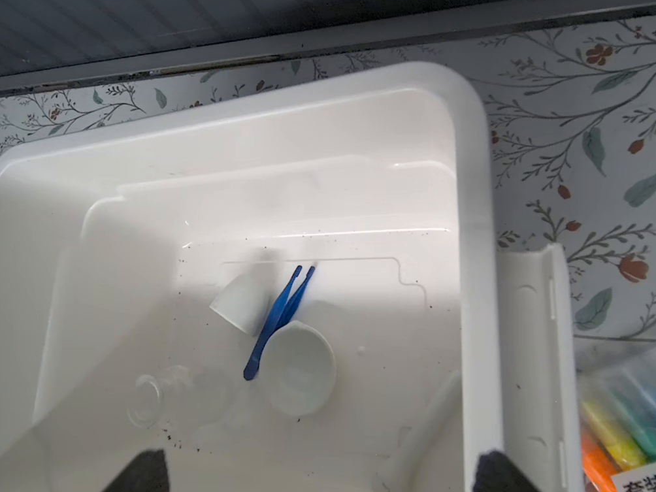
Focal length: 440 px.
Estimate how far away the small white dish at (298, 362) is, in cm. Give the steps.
Actual size ≈ 6.9 cm
Edge pixels: (278, 409), (317, 331)
Apparent size = sqrt((317 - 278)^2 + (409 - 331)^2) = 87 px
Depth = focal length * actual size / apparent size = 440 * 6.9 / 87 = 34.9 cm
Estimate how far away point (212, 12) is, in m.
0.458
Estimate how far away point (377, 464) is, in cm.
32.2
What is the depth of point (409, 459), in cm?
31.3
